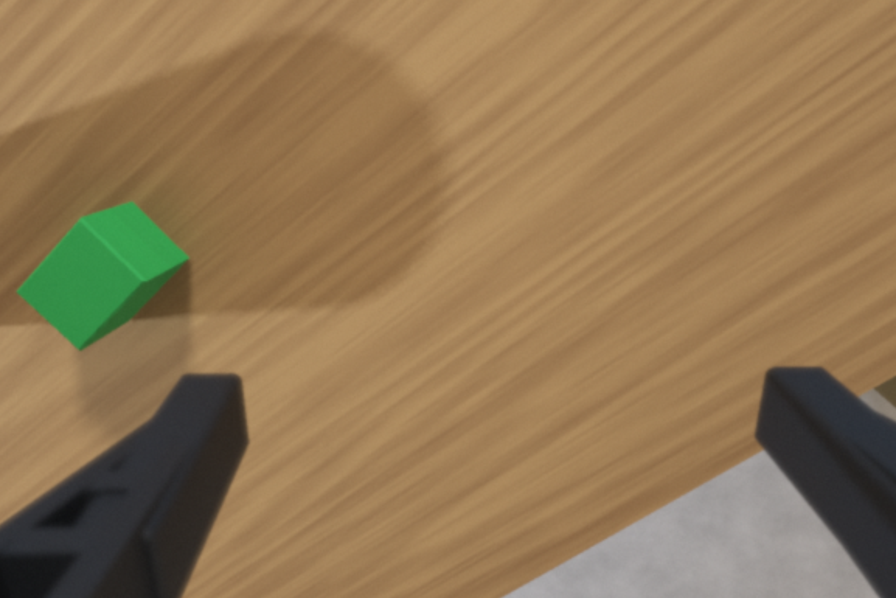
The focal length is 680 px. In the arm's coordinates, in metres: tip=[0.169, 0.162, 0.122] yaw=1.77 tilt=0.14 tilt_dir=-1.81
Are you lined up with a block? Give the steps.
Block: at (101, 274)
Where the gripper would land: (512, 213)
Gap right in the picture ≈ -0.130 m
Gap up in the picture ≈ -0.016 m
Picture right, in the arm's axes = (cos(yaw), sin(yaw)) = (cos(1.77), sin(1.77)) = (-0.198, 0.980)
Picture up, in the arm's axes = (-sin(yaw), cos(yaw)) = (-0.980, -0.198)
Move = gap right · picture right + gap up · picture up = -0.130 · (-0.198, 0.980) + (-0.016) · (-0.980, -0.198) = (0.041, -0.124) m
Target = tip + move = (0.169, 0.162) + (0.041, -0.124) = (0.210, 0.038) m
Length of the move = √(0.041² + (-0.124)²) = 0.131 m
Lined up (within 0.02 m)? 0.131 ≥ 0.02, so no
